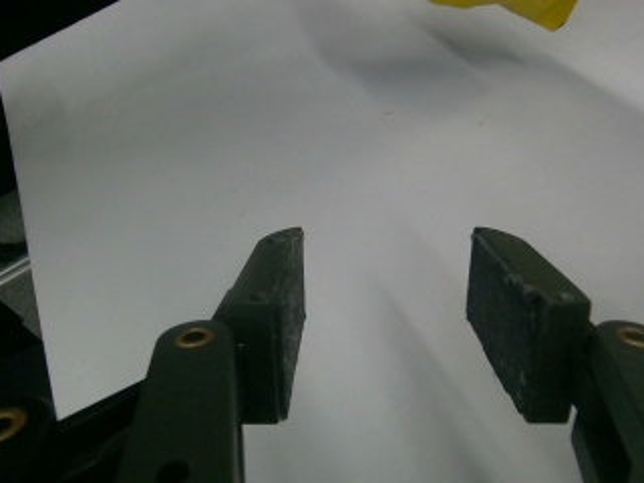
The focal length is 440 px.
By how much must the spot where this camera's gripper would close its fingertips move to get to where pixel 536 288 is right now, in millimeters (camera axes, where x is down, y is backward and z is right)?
(1, 41, 19)

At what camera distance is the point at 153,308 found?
192mm

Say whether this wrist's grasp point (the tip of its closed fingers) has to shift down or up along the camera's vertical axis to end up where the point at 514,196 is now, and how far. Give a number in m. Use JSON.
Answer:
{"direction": "up", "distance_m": 0.025}

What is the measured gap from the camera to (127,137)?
26.1cm

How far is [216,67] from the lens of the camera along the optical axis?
275 mm

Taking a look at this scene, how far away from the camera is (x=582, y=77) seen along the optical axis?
19.5 centimetres

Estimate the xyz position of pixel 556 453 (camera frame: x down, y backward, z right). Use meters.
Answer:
(0.062, -0.122, 0.069)

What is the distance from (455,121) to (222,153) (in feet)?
0.389

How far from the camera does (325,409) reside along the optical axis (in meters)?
0.149

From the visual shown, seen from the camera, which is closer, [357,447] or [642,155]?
[357,447]

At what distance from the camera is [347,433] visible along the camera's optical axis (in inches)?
5.62

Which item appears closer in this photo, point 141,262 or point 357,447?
point 357,447

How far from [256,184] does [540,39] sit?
0.533 ft

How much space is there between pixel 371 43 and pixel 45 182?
0.203 meters

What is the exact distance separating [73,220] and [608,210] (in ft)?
0.821

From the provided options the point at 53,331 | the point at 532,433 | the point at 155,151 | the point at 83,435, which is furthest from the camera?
the point at 155,151

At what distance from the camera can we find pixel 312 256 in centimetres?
18.3

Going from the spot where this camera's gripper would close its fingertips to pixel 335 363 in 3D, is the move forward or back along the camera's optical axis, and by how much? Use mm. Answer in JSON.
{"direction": "forward", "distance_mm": 45}

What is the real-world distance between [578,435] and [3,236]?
1384mm

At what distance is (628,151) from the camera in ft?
0.550

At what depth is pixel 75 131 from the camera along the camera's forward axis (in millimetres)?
277

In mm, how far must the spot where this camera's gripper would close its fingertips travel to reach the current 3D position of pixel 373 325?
54

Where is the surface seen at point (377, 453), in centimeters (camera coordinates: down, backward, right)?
(6.7, -13.7, 1.8)

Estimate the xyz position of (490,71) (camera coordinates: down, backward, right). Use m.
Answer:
(-0.086, -0.213, 0.084)

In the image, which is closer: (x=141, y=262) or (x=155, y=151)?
(x=141, y=262)

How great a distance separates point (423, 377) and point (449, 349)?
13mm

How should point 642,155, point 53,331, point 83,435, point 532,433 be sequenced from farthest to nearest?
1. point 53,331
2. point 642,155
3. point 532,433
4. point 83,435
